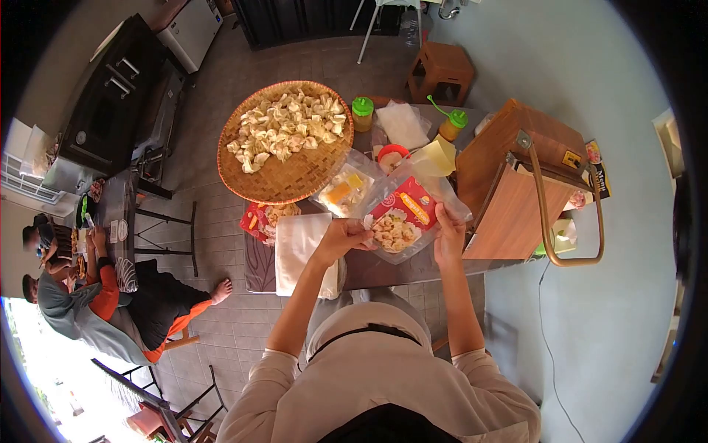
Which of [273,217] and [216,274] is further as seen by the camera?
[216,274]

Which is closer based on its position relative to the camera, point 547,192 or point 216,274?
point 547,192

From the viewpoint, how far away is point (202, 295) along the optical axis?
44.69 inches

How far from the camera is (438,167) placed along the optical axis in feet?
2.098

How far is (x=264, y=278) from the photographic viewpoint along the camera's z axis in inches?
24.69

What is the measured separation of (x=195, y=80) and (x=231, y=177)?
1.951 metres

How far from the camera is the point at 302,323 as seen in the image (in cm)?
37.6

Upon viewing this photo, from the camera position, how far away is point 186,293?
3.616 ft

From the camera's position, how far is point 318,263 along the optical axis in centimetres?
37.9

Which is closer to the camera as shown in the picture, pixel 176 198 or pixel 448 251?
pixel 448 251

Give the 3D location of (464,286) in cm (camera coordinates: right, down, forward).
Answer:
(21.3, 10.3, 35.5)

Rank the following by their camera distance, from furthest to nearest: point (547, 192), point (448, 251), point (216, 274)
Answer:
1. point (216, 274)
2. point (547, 192)
3. point (448, 251)

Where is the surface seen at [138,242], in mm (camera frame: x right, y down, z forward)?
(-1696, 116, 1278)

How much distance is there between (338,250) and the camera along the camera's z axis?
0.389 metres

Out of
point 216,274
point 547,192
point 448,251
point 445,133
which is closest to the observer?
point 448,251

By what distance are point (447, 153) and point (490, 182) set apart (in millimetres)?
233

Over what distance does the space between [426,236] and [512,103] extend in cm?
35.0

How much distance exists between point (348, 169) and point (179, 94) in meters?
2.020

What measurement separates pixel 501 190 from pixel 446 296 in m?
0.285

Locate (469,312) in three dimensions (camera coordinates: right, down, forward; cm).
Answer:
(22.7, 15.4, 34.9)

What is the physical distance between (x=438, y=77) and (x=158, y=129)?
2010mm

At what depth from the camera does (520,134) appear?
0.316 m

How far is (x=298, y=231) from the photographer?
1.993 ft
